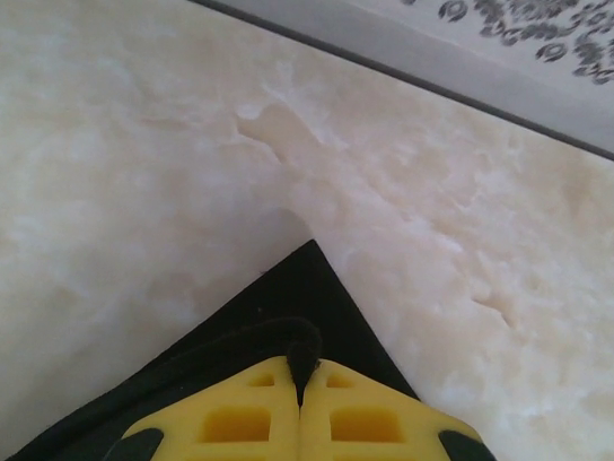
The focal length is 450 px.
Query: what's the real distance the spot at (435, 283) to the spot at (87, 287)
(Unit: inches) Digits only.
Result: 6.9
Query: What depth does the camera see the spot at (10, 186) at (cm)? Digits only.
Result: 20.0
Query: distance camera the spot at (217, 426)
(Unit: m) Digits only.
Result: 0.072
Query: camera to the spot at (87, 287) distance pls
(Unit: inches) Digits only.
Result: 7.9
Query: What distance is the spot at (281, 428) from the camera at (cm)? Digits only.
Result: 6.6
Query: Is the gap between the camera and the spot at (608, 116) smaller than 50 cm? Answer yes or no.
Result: Yes
